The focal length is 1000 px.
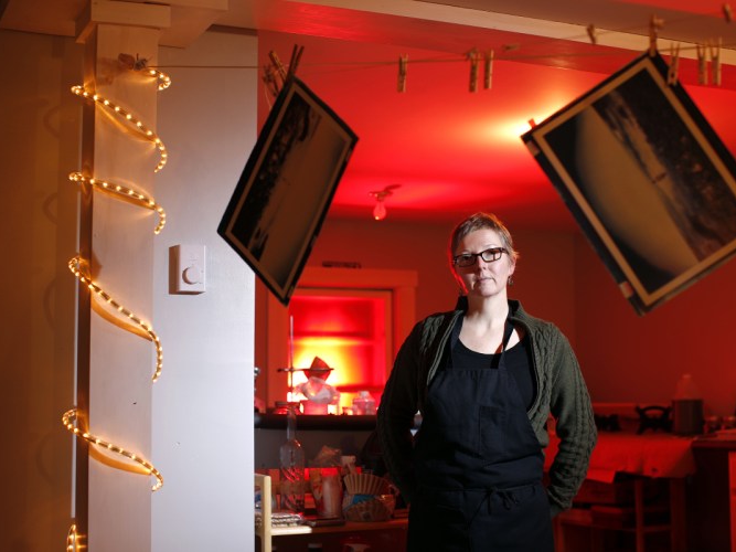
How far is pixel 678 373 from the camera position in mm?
6817

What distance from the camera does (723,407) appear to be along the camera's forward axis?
20.9ft

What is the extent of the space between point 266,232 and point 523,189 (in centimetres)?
430

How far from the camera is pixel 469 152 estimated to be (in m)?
5.31

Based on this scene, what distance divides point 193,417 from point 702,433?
4.07m

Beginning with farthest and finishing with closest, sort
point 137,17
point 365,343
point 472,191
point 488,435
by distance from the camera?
point 365,343 > point 472,191 > point 137,17 > point 488,435

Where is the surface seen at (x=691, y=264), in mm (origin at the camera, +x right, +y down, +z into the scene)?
(563, -20, 1737)

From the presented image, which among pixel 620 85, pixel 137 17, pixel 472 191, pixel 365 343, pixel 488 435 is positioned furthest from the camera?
pixel 365 343

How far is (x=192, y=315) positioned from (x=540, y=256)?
528cm

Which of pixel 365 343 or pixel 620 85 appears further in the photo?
pixel 365 343

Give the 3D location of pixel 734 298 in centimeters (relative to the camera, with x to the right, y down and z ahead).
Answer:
(234, 14, 638)

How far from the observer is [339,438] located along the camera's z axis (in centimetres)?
380

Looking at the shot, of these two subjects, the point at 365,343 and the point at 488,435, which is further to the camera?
the point at 365,343

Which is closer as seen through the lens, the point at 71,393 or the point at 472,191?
the point at 71,393

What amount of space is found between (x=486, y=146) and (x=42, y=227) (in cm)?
279

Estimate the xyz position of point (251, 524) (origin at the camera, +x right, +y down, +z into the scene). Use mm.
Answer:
(-342, 729, 2941)

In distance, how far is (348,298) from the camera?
7.41 meters

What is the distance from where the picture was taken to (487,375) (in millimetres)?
2268

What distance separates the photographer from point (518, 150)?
5.26 meters

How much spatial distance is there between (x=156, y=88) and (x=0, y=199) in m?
0.59

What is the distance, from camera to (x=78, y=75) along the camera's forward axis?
2.99m

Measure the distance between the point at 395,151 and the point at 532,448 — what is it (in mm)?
3206

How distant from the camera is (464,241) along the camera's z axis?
92.8 inches
